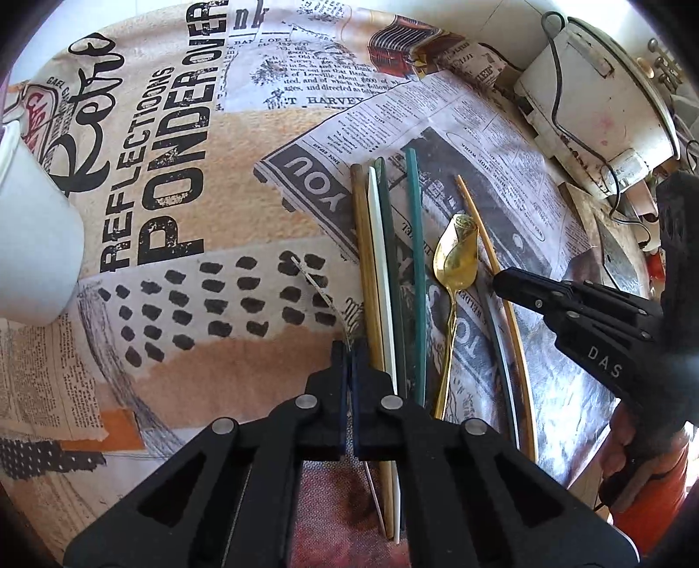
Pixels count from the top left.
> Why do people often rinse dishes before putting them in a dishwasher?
To remove leftover food
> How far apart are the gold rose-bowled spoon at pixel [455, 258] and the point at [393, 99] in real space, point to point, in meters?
0.160 m
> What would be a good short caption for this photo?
Sticks and a spoon on newsprint-patterned cloth
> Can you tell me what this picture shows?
A black gripper is over a table covered with a newsprint-patterned cloth, where several thin sticks and a gold spoon lie, with white containers near the edges and another black gripper held by a hand on the right.
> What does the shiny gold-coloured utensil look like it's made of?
Metal
